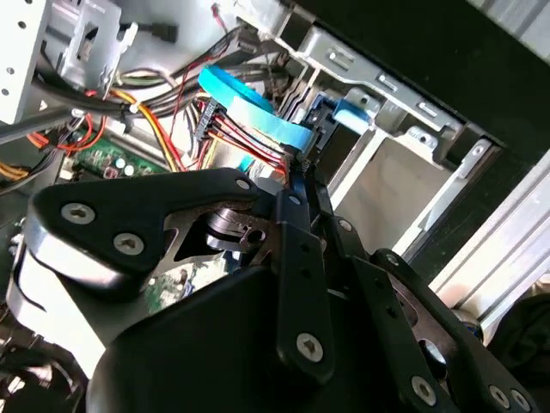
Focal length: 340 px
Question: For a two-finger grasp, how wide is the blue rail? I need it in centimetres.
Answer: about 1.1 centimeters

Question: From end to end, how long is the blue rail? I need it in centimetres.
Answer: about 1.9 centimeters

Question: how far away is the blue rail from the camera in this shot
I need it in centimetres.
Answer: about 15.3 centimeters

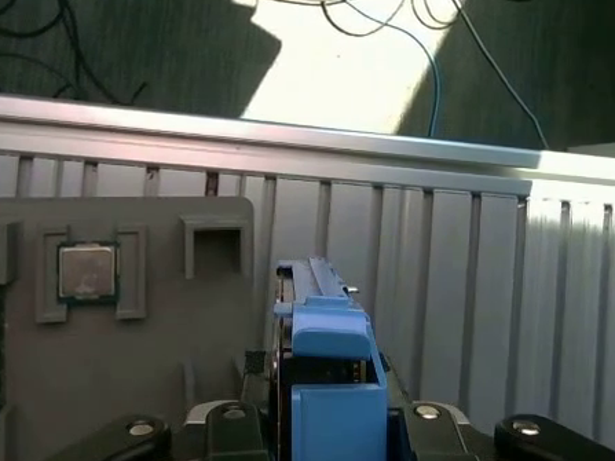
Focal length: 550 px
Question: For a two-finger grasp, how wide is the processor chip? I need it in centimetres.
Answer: about 3.3 centimeters

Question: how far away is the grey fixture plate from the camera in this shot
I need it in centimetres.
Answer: about 32.3 centimeters

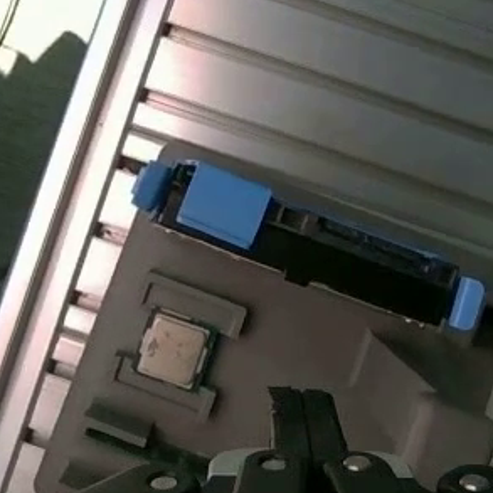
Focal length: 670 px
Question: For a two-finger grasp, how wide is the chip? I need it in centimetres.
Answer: about 3.5 centimeters

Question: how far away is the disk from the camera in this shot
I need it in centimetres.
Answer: about 22.0 centimeters

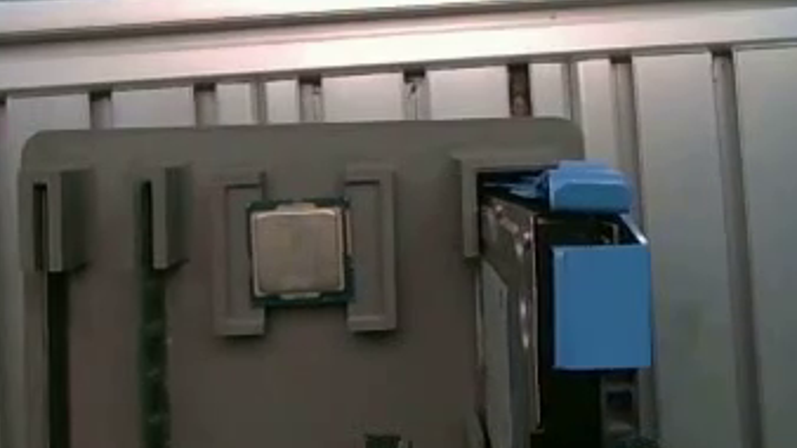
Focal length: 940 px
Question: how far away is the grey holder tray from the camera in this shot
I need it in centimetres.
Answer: about 34.0 centimeters

